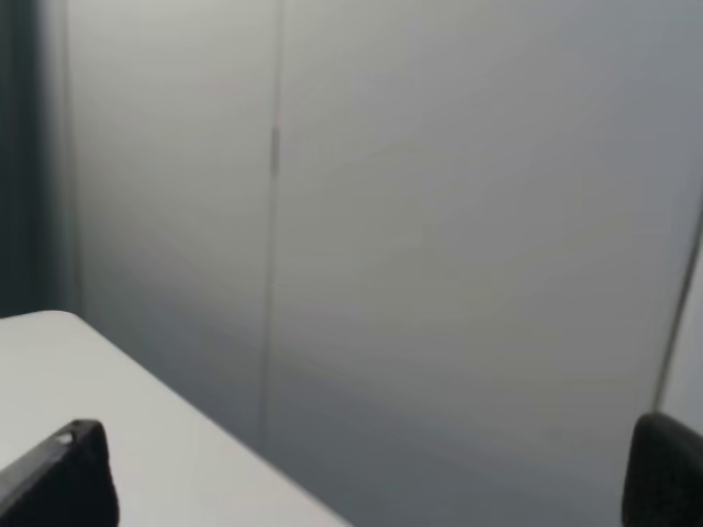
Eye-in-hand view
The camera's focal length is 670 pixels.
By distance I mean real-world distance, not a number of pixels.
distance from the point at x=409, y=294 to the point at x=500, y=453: 0.15 m
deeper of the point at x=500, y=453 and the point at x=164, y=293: The point at x=164, y=293
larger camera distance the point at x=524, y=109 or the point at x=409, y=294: The point at x=409, y=294
